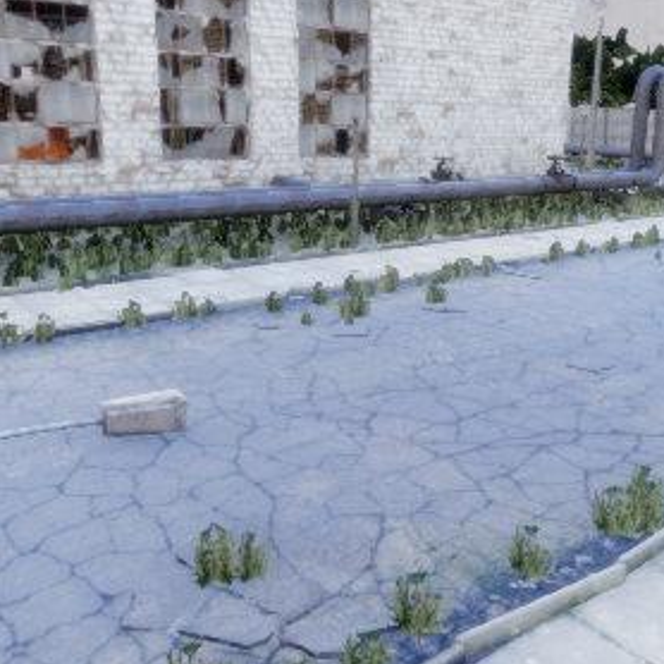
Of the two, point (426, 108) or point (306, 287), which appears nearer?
point (306, 287)

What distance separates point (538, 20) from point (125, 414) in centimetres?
2662

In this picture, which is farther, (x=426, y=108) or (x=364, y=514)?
(x=426, y=108)

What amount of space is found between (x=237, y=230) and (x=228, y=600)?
16.1 m

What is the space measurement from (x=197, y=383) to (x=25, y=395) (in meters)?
2.02

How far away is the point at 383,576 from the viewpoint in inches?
239

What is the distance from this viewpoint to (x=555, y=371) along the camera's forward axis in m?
10.5

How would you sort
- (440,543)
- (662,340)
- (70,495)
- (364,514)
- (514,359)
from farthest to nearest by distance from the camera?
(662,340) → (514,359) → (70,495) → (364,514) → (440,543)

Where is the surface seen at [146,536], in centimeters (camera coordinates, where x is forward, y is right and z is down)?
(673, -151, 169)

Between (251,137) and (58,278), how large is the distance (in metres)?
10.5

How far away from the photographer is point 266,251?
716 inches

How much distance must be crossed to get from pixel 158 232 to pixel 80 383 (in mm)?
10894

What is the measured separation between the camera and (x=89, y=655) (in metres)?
5.36

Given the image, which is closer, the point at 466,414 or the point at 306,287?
the point at 466,414

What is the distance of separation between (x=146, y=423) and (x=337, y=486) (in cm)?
238

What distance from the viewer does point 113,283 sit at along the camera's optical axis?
15444 millimetres

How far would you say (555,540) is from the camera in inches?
254

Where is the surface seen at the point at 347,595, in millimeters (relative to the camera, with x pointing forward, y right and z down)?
(5853, 147, 1955)

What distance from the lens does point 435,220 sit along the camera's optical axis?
74.2ft

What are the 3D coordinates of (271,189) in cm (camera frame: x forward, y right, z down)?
(2070, -155, -388)

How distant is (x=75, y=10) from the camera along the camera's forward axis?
119ft

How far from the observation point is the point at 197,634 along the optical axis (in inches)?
214

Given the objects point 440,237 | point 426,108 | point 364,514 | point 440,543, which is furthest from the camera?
point 426,108
